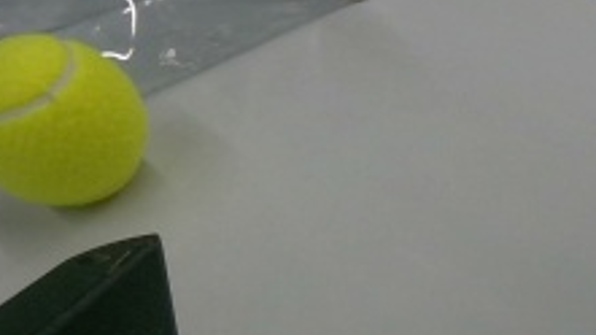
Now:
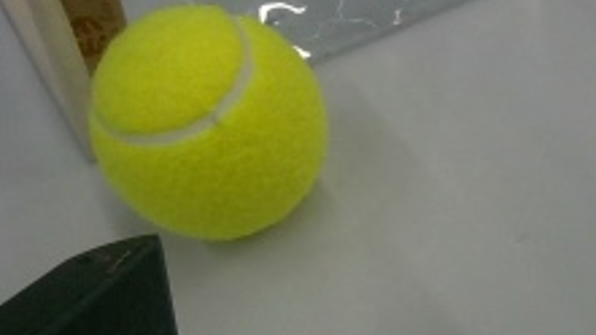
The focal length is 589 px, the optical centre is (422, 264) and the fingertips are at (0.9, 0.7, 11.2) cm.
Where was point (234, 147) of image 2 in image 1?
[68, 115]
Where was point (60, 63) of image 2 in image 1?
out of view
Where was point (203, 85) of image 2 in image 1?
[39, 75]
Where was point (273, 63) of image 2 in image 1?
[92, 62]
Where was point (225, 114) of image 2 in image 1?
[58, 93]
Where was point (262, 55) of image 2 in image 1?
[83, 57]
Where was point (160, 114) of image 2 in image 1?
[8, 96]
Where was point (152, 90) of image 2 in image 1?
[1, 82]
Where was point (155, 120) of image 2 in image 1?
[5, 100]
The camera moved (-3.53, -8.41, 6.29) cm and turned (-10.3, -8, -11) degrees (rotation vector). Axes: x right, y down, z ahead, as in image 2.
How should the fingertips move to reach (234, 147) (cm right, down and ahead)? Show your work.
Same point in image 1: (68, 115)
Lens distortion: small
Corrected for the turn = (68, 115) rotated by (10.3, 8, 11) degrees = (195, -48)
Parallax in y = -48 − 147 = -195 px
Pixels from centre = -48 − 264 = -312 px
Depth = (focal length × move down − pixels from centre × move ahead) / parallax = (589 × (-8.41) − (-312) × 6.29) / (-195) = (-4953.49 − (-1962.48)) / (-195) = -2991.01 / (-195) = 15.3 cm
Right of the camera = (x − centre x) × depth / focal length = (234 − 422) × 15.3 / 589 = -4.9 cm
Down from the camera = (y − centre y) × depth / focal length = (147 − 264) × 15.3 / 589 = -3.0 cm
Offset = (right, down, depth) − fingertips = (-4.9, -3.0, 15.3) − (0.9, 0.7, 11.2) = (-5.8, -3.7, 4.1) cm
Would the fingertips close on that exact spot? no
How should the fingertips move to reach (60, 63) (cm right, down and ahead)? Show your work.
Same point in image 1: out of view, so can't triangulate
Estimated depth ≈ 18.3 cm
Right of the camera ≈ -11.4 cm
Down from the camera ≈ -6.3 cm
Offset = (right, down, depth) − fingertips = (-11.4, -6.3, 18.3) − (0.9, 0.7, 11.2) = (-12.3, -7.0, 7.1) cm
Would the fingertips close on that exact spot? no
